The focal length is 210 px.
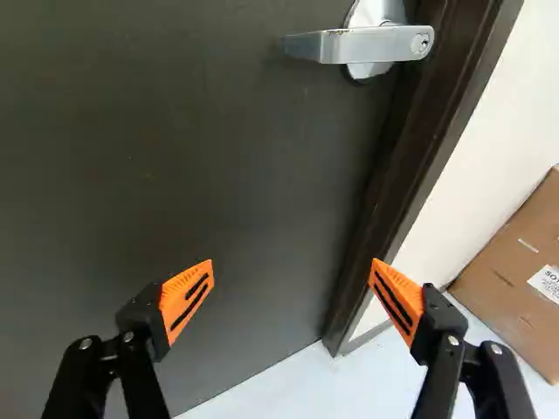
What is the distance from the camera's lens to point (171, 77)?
0.179m

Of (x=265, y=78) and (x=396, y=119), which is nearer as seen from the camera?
(x=265, y=78)

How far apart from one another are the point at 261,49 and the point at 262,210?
18.9 cm

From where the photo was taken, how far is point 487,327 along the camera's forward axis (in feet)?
2.903

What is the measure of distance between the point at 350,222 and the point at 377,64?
272mm

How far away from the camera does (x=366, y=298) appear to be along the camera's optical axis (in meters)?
0.537

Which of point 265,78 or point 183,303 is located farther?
point 265,78

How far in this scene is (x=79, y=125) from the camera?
0.556 ft

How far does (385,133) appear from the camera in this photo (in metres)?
0.327

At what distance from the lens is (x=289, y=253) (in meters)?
0.402

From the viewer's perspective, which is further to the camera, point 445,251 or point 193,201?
point 445,251

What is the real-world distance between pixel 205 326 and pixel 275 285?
0.161 m

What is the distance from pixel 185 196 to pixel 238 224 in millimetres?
85

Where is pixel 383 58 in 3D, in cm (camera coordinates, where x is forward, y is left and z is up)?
(18.7, -8.6, 14.4)

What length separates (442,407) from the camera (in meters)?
0.076

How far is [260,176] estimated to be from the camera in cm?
27.6

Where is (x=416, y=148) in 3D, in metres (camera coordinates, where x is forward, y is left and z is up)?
(0.297, -0.184, 0.099)
